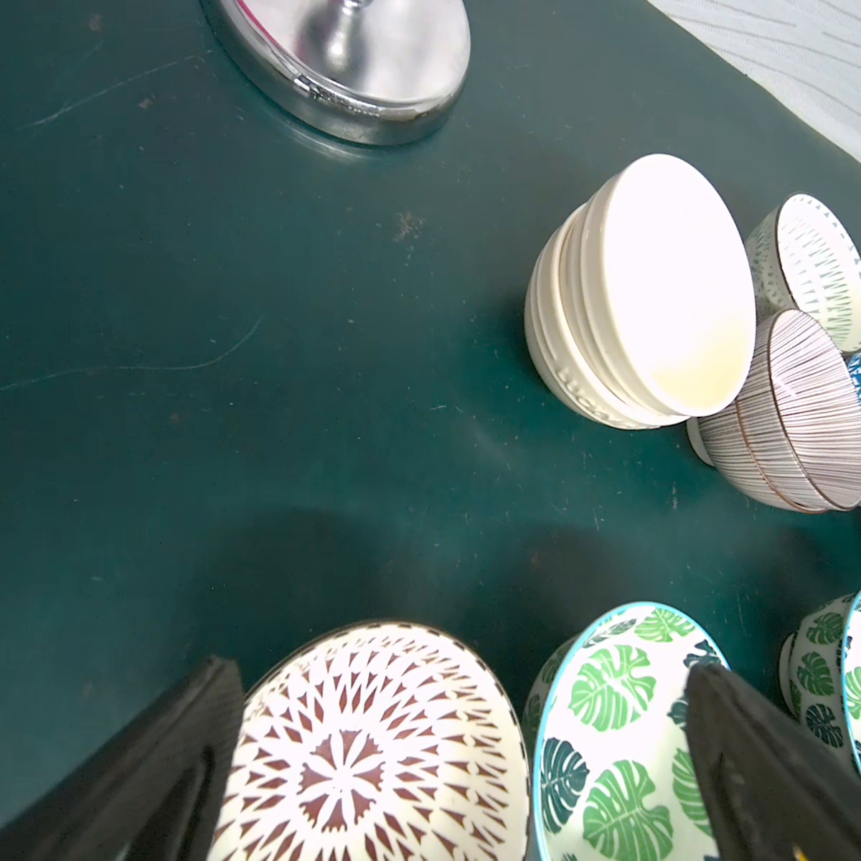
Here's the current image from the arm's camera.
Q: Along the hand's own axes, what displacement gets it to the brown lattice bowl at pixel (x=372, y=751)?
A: 3.6 centimetres to the left / 10.7 centimetres down / 5.2 centimetres forward
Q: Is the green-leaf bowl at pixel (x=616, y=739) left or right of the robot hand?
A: Right
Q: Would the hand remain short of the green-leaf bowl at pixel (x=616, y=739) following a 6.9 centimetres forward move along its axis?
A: Yes
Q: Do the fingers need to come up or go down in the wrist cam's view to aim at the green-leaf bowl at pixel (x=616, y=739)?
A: Down
